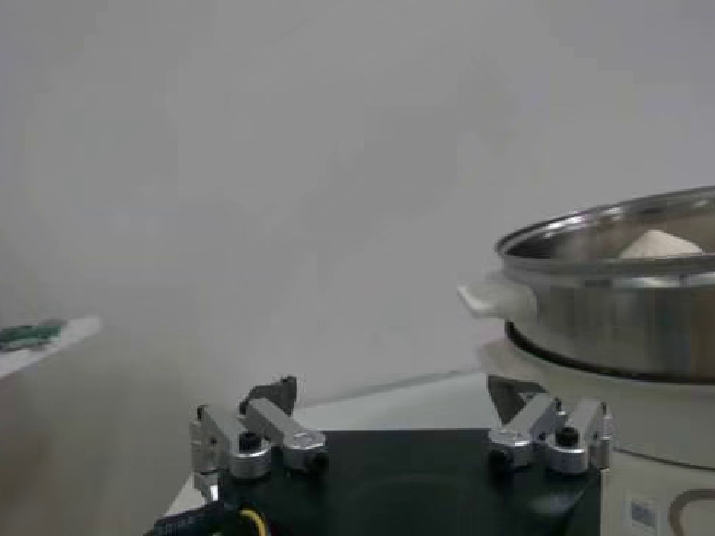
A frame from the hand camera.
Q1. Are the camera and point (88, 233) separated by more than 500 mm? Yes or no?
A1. yes

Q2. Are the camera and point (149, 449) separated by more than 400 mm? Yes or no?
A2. yes

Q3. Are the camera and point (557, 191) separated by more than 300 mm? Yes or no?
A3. yes

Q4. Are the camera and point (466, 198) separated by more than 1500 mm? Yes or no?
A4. no

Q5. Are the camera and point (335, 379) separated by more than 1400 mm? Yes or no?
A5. no

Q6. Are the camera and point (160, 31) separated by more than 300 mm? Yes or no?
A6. yes

